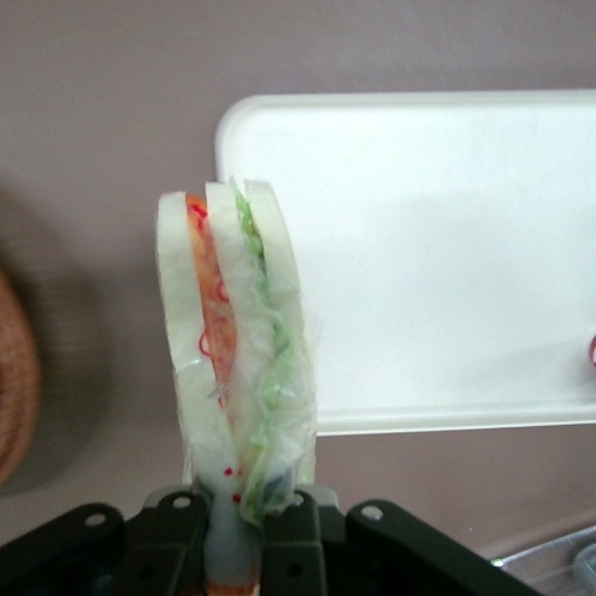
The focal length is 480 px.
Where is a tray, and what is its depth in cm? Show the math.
Pixel: (473, 230)
Edge pixels: (458, 94), (464, 427)
Apparent span = √((464 - 458)² + (427 - 94)²) = 333 px
Real span ≈ 27.3 cm
Distance from the camera = focal length · real span / apparent span = 480 · 27.3 / 333 = 39.4 cm
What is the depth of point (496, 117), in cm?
34.8
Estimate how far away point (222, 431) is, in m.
0.126
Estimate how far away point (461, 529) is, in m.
0.458
